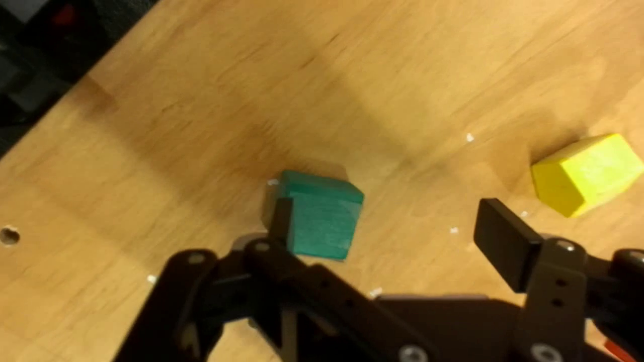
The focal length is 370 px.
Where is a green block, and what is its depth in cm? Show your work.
Position in the image: (327, 199)
Edge pixels: (309, 255), (324, 177)
Apparent size = sqrt((324 - 309)**2 + (255 - 177)**2) = 79 px
Physical size ~ 4.1 cm
Distance from the camera = focal length * physical size / apparent size = 370 * 4.1 / 79 = 19.2 cm
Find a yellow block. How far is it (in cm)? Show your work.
Position in the image: (591, 170)
Edge pixels: (572, 143), (602, 203)
Apparent size = sqrt((602 - 572)**2 + (203 - 143)**2) = 67 px
Physical size ~ 4.0 cm
Distance from the camera = focal length * physical size / apparent size = 370 * 4.0 / 67 = 22.1 cm
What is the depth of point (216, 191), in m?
0.195
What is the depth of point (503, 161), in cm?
23.1
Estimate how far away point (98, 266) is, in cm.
19.1
